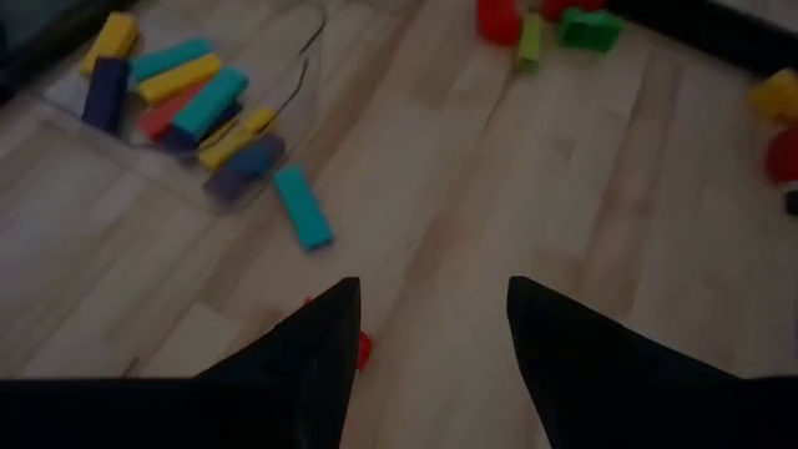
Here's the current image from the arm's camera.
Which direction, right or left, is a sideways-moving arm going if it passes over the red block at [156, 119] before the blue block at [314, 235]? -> right
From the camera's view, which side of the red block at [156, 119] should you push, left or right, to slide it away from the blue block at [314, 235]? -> right
